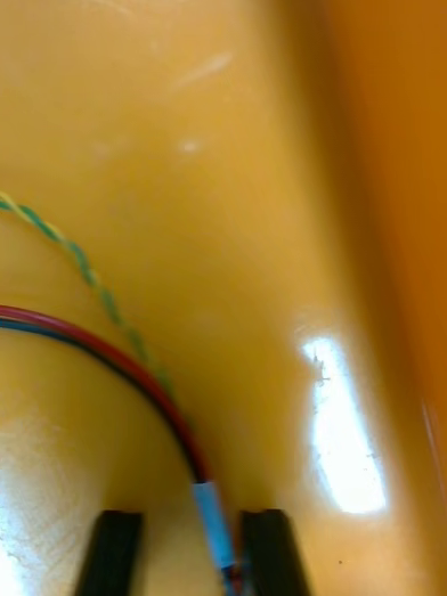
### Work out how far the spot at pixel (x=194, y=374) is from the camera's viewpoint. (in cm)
Roughly 9.2cm

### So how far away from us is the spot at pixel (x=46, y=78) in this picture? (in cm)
Roughly 7.5cm

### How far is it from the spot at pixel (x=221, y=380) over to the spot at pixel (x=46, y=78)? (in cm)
Roughly 6.4cm

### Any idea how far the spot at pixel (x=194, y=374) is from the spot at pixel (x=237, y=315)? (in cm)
Roughly 1.5cm

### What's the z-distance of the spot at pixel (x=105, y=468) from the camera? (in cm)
Roughly 9.5cm

